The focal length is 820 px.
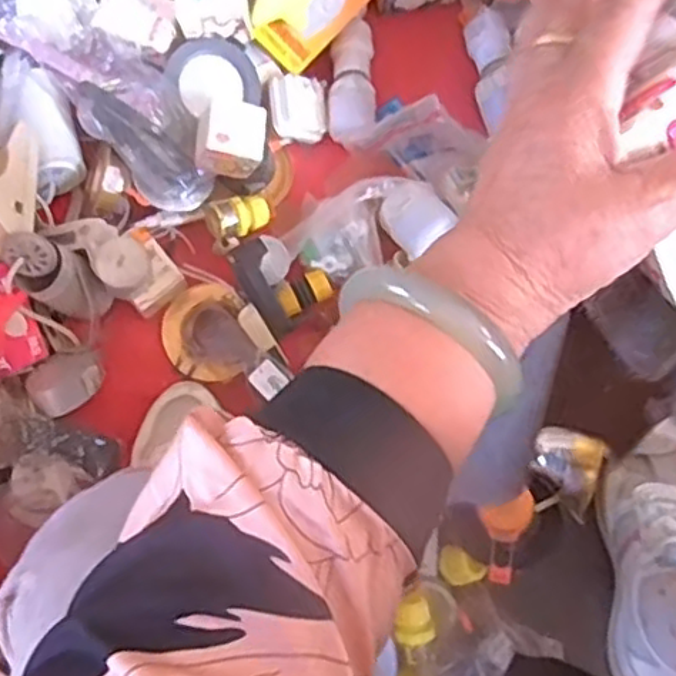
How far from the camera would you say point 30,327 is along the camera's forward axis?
0.74 meters

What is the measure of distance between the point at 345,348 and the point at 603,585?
631 millimetres

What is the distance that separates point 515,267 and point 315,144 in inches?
24.04

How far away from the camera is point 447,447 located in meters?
0.28

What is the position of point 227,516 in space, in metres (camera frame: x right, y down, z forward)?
(-0.035, 0.056, 0.252)

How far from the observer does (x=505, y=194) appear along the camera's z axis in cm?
29.3

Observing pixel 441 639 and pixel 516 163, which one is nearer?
pixel 516 163

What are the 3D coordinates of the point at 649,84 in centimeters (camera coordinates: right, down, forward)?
(10.9, -8.9, 30.4)

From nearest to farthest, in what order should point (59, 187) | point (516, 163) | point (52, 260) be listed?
1. point (516, 163)
2. point (52, 260)
3. point (59, 187)

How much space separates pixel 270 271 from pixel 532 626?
420 mm

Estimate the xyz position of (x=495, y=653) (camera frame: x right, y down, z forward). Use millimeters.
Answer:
(137, 280, 741)

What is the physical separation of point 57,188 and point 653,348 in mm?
592

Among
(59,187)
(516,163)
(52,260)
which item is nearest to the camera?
(516,163)

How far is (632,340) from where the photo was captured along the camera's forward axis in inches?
15.98

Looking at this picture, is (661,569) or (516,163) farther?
(661,569)

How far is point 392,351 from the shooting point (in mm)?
279

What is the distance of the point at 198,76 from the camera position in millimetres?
807

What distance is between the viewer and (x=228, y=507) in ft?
0.83

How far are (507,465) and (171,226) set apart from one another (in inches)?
19.70

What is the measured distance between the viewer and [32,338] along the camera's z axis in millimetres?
748

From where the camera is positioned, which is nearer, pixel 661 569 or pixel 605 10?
pixel 605 10

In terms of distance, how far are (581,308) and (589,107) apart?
138 millimetres

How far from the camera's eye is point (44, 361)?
30.14 inches
